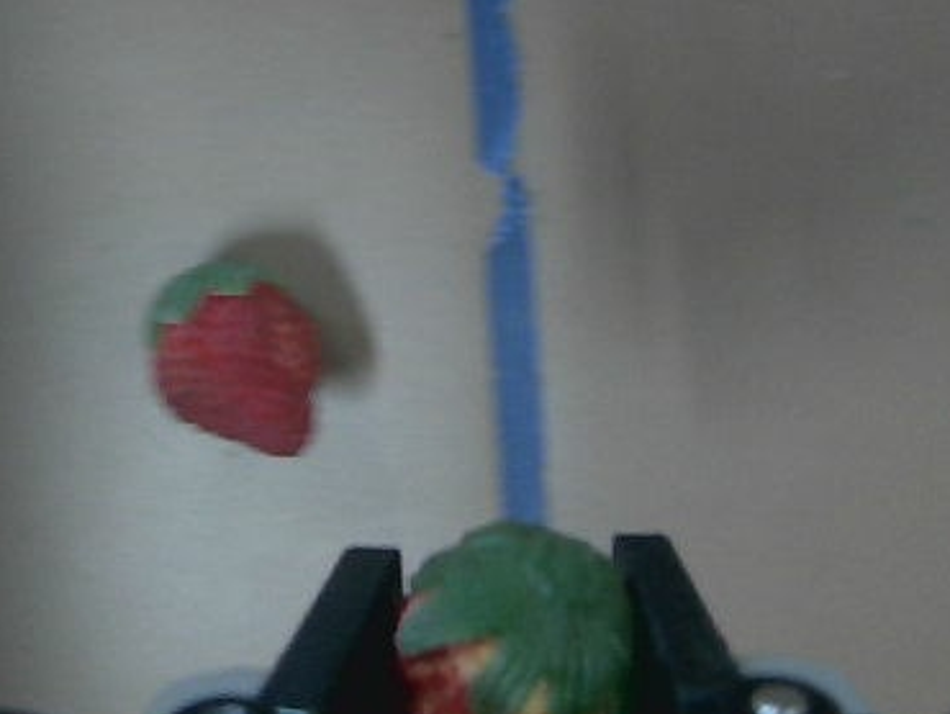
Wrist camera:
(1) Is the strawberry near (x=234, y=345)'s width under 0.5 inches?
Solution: no
